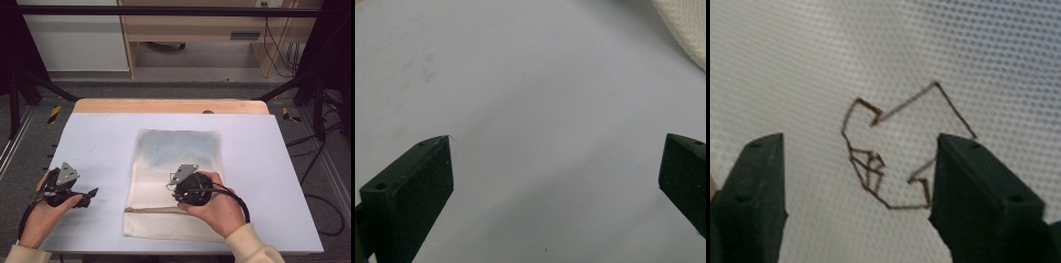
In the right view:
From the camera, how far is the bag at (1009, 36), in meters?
The z-distance from the camera to the bag at (1009, 36) is 0.216 meters.
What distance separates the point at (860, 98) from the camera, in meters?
Measured from the camera, the point at (860, 98) is 0.203 meters away.
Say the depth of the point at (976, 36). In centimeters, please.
Measured from the camera, the point at (976, 36) is 21.4 centimeters away.
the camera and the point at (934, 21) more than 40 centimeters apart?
no
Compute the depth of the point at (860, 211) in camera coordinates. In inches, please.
Looking through the camera, the point at (860, 211) is about 7.3 inches away.
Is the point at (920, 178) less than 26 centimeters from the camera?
yes
